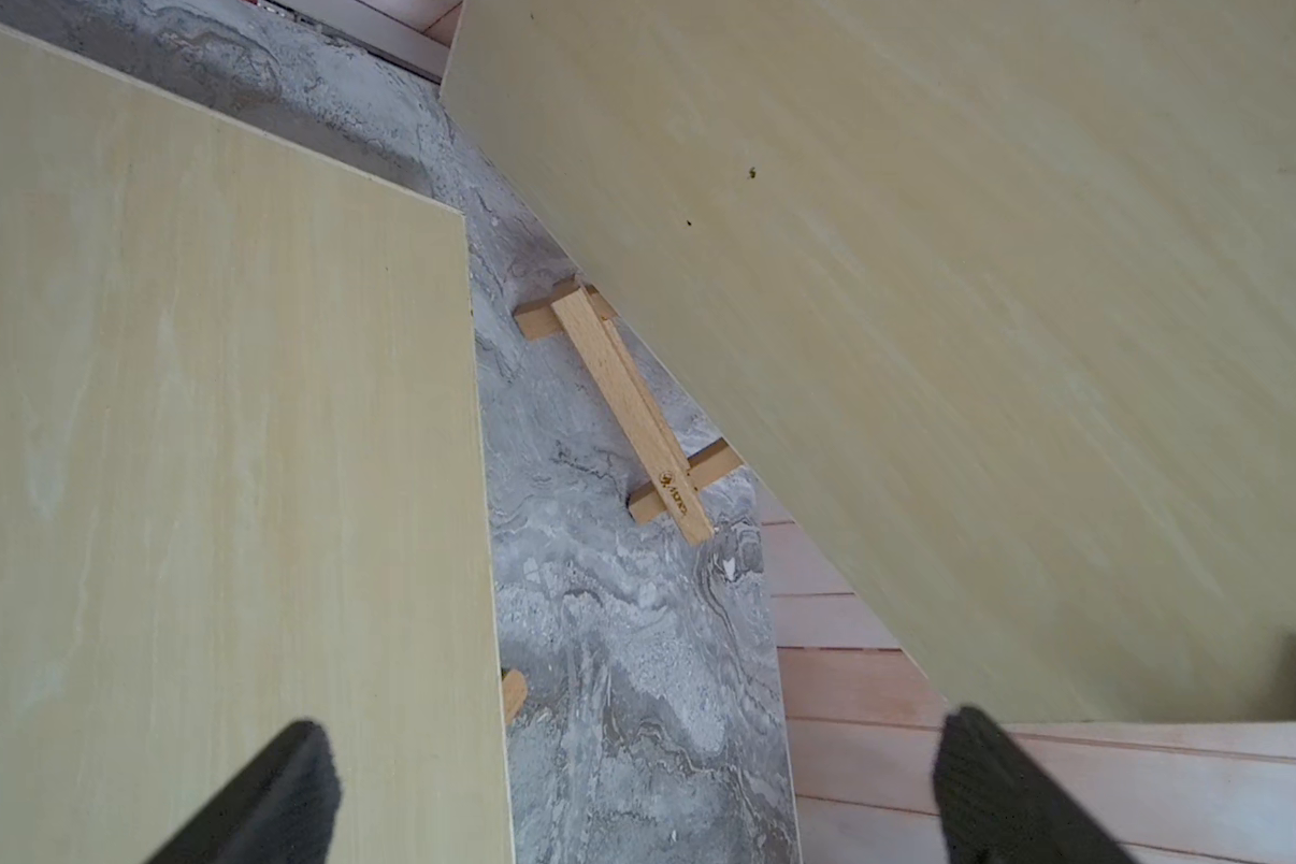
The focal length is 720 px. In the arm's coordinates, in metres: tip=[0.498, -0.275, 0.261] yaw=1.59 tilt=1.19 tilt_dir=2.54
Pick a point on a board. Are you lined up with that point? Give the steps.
Board: pixel (918, 77)
Where the gripper would land, going straight down: (67, 696)
Gap right in the image ≈ 0.120 m
Gap up in the image ≈ 0.172 m
Image right, in the arm's axes = (cos(yaw), sin(yaw)) = (cos(1.59), sin(1.59)) = (-0.019, 1.000)
Image up, in the arm's axes = (-sin(yaw), cos(yaw)) = (-1.000, -0.019)
Move = gap right × image right + gap up × image up = 0.120 × (-0.019, 1.000) + 0.172 × (-1.000, -0.019) = (-0.174, 0.117) m
Goal = tip + move = (0.498, -0.275) + (-0.174, 0.117) = (0.324, -0.158) m
Length of the move = √((-0.174)² + 0.117²) = 0.210 m
Lined up (within 0.02 m)? 0.210 ≥ 0.02, so no
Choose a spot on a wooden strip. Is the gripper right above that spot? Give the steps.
Wooden strip: pixel (595, 341)
Where the gripper would land, going straight down: (67, 696)
Gap right in the image ≈ 0.252 m
Gap up in the image ≈ 0.180 m
Image right, in the arm's axes = (cos(yaw), sin(yaw)) = (cos(1.59), sin(1.59)) = (-0.019, 1.000)
Image up, in the arm's axes = (-sin(yaw), cos(yaw)) = (-1.000, -0.019)
Move = gap right × image right + gap up × image up = 0.252 × (-0.019, 1.000) + 0.180 × (-1.000, -0.019) = (-0.185, 0.249) m
Goal = tip + move = (0.498, -0.275) + (-0.185, 0.249) = (0.313, -0.026) m
Length of the move = √((-0.185)² + 0.249²) = 0.310 m
Lined up (within 0.02 m)? 0.310 ≥ 0.02, so no
